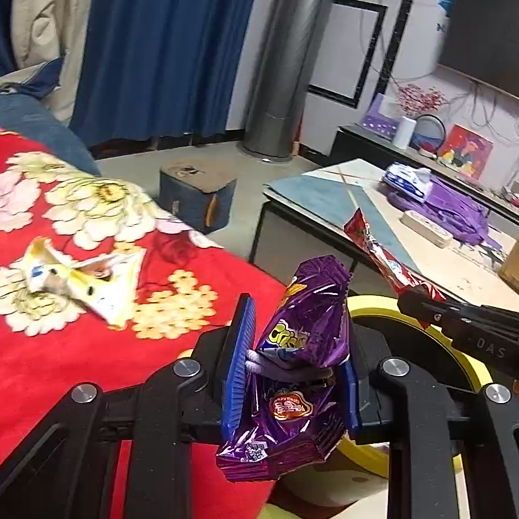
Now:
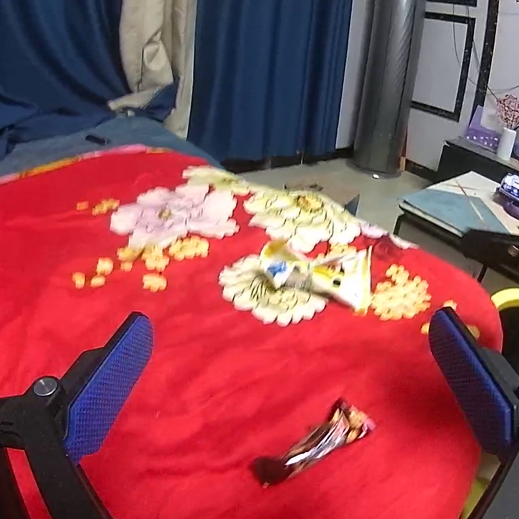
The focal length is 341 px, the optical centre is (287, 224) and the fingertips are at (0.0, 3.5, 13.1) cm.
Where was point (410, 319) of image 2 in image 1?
[173, 340]
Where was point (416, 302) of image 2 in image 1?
[190, 318]
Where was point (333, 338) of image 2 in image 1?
[77, 355]
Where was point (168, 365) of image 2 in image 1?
out of view
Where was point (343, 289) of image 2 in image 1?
[97, 298]
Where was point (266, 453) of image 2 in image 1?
out of view
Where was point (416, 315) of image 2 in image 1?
[183, 335]
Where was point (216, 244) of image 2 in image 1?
[4, 239]
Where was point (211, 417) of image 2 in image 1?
out of view
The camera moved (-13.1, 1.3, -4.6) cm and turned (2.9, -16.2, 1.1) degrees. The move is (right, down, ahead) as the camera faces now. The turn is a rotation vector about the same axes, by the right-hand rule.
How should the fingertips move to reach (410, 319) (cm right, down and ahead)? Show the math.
Same point in image 1: (173, 340)
Lens distortion: too large to triangulate
Estimated depth ~ 29.3 cm
Right of the camera ~ 11.5 cm
Down from the camera ~ 8.9 cm
Offset = (right, down, depth) - fingertips = (11.5, 8.9, 29.3) - (0.0, 3.5, 13.1) = (11.5, 5.4, 16.2) cm
Would closing now pinch that exact spot? no
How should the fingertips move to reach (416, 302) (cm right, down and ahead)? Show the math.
Same point in image 1: (190, 318)
Lens distortion: too large to triangulate
Estimated depth ~ 32.1 cm
Right of the camera ~ 13.0 cm
Down from the camera ~ 8.0 cm
Offset = (right, down, depth) - fingertips = (13.0, 8.0, 32.1) - (0.0, 3.5, 13.1) = (13.0, 4.5, 19.0) cm
Would closing now pinch that exact spot? no
